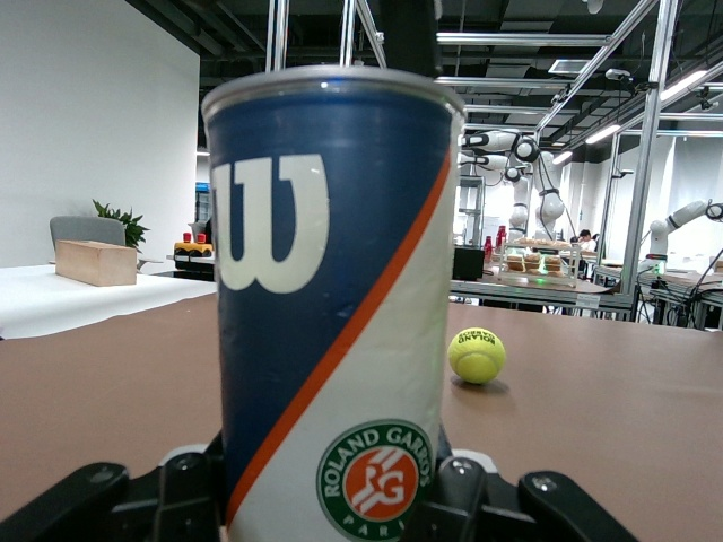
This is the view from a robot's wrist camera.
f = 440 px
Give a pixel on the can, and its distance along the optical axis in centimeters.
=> column 328, row 305, 9.5 centimeters
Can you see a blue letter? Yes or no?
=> No
